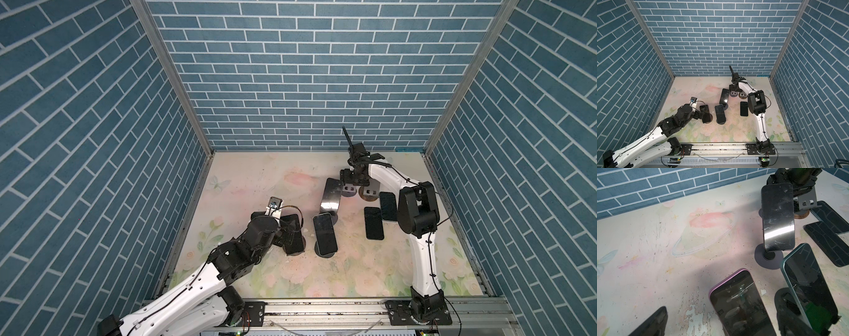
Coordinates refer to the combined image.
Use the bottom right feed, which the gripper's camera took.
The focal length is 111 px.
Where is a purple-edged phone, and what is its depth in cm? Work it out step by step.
Pixel: (738, 306)
Edges: (719, 318), (762, 300)
Apparent size = sqrt((762 - 719)^2 + (318 - 300)^2) = 47 px
True size ≈ 7.2 cm
Distance = focal length * true size / apparent size = 111 * 7.2 / 47 = 17.0 cm
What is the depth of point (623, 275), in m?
0.336
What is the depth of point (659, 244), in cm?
38.8
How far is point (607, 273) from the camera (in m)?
0.343
